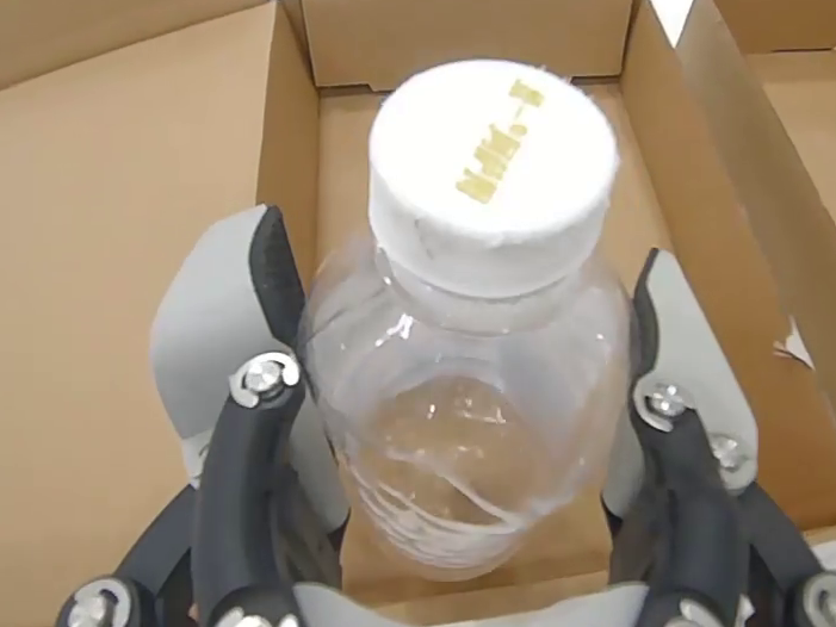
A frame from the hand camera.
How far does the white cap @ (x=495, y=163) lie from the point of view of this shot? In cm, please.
7.9
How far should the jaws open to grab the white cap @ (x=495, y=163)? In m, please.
0.033
